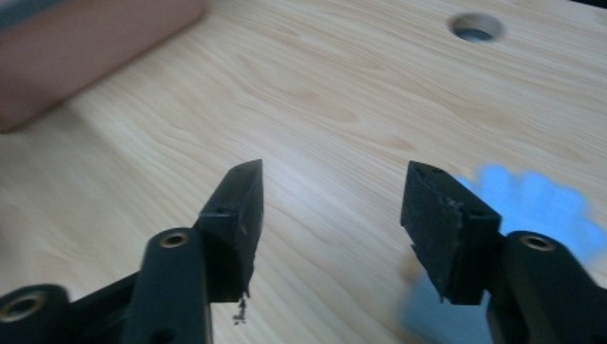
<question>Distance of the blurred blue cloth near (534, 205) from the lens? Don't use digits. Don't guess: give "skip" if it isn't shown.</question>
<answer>nineteen centimetres</answer>
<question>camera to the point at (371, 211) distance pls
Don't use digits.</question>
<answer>twenty centimetres</answer>
